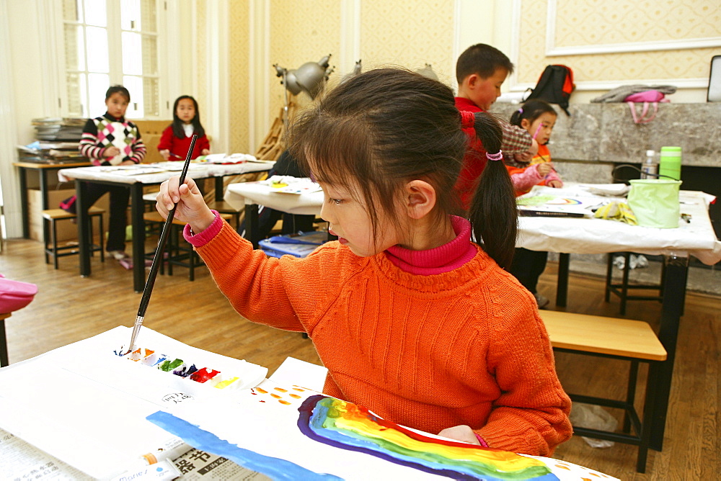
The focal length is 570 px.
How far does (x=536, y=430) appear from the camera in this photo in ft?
2.54

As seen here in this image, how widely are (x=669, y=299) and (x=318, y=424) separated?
1592 millimetres

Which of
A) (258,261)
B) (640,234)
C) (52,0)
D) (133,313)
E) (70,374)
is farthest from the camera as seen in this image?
(52,0)

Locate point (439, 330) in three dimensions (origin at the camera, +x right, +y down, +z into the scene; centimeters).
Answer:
(11, 13, 80)

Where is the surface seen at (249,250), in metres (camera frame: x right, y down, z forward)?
(-0.18, 0.02, 0.91)

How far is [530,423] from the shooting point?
78 cm

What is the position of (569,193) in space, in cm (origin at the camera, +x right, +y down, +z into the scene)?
(100, -23, 270)

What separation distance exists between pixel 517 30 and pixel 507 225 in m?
4.32

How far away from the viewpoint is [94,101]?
5.21m

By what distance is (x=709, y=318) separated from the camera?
330 cm

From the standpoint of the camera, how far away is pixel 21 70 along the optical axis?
469cm

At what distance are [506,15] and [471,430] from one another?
4.70 meters

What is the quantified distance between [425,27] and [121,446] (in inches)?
207

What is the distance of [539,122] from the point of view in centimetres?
323

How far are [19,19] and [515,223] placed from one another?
16.7 ft

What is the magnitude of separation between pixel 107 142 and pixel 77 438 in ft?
13.3

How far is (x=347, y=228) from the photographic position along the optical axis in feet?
2.52

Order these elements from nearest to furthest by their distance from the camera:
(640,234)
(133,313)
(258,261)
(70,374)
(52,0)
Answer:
(70,374) < (258,261) < (640,234) < (133,313) < (52,0)

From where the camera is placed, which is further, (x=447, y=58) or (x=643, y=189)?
(x=447, y=58)

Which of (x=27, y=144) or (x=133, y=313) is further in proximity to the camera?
(x=27, y=144)

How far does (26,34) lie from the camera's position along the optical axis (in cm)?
467

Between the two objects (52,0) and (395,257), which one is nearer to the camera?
(395,257)

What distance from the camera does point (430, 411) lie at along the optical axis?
82 cm
